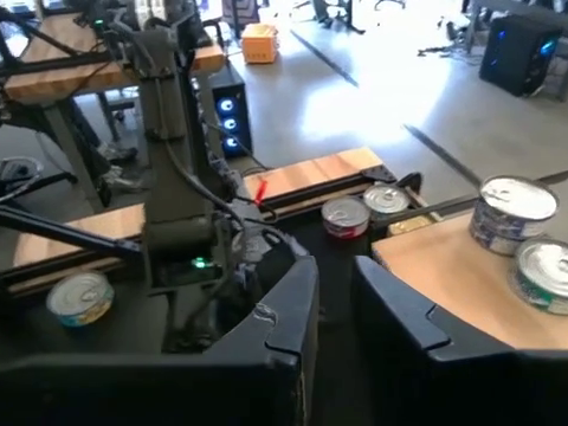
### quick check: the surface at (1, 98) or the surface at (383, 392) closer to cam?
The surface at (383, 392)

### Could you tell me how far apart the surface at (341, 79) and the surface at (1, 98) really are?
2.57 m

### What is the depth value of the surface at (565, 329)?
0.38 m

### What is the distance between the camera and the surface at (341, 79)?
3.42 m

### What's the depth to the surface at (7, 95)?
1.57 m

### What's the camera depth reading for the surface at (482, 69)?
3.20 m

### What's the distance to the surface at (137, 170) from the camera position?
2.29 m

